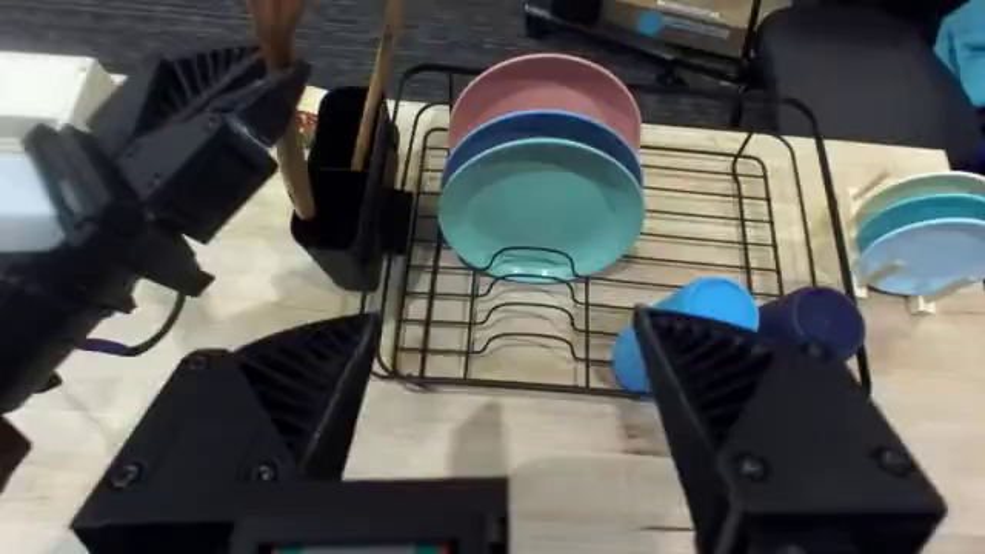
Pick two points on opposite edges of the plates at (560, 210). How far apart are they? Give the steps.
Real size ≈ 17.3 cm
Endpoints: (439, 210), (644, 210)
Size in the image = 644 - 439 = 205 px
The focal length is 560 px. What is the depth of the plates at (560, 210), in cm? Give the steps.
Distance = focal length · real size / size in the image = 560 · 17.3 / 205 = 47.3 cm
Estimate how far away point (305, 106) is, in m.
0.554
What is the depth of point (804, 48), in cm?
124.0
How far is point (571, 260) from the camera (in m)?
0.533
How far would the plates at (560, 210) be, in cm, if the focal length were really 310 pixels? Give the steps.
Distance = focal length · real size / size in the image = 310 · 17.3 / 205 = 26.2 cm
